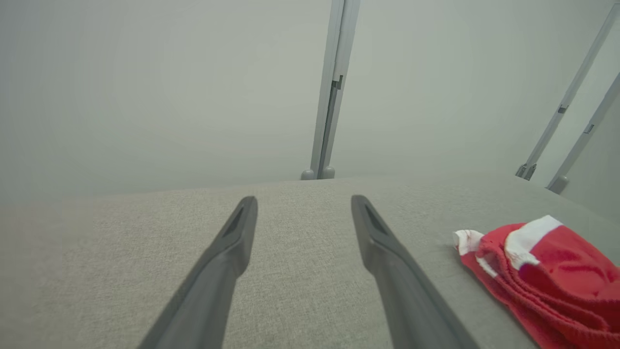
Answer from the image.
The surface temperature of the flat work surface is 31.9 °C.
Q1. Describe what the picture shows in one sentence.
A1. Two dark gripper fingers reach over a greyish-beige surface with a crumpled red and white cloth item on the right and grey metal posts against a pale backdrop.

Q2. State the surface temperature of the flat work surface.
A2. 31.9 °C

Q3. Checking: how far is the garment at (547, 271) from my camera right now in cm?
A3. ~19.0 centimetres.

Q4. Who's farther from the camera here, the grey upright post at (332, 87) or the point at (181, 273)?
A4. The grey upright post at (332, 87).

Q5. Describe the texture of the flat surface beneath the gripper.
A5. Finely speckled

